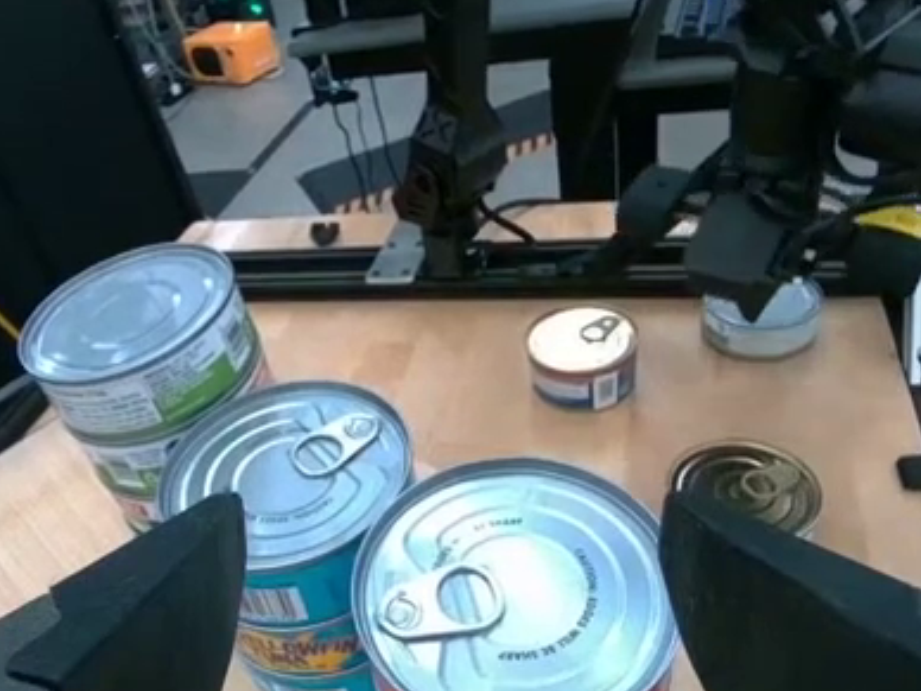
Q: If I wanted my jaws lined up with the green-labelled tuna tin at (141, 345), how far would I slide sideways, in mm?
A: left 92 mm
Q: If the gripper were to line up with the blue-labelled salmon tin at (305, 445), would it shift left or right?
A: left
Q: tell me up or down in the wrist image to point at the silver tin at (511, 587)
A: down
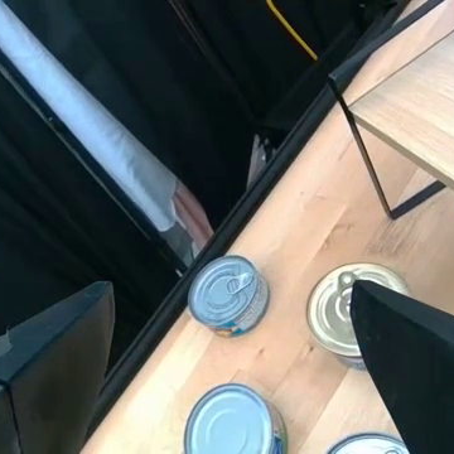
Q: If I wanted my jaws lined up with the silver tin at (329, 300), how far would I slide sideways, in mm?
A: right 112 mm
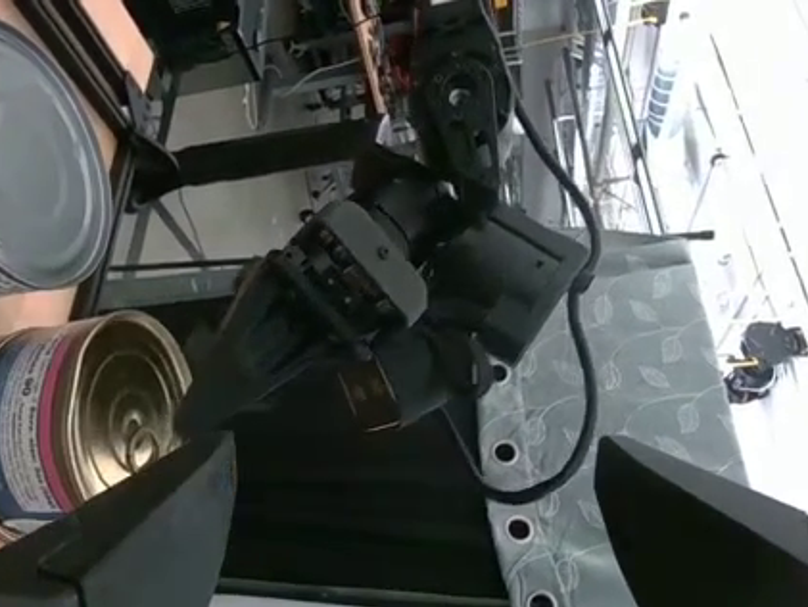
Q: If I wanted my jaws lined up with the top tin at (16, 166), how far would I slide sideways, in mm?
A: left 119 mm
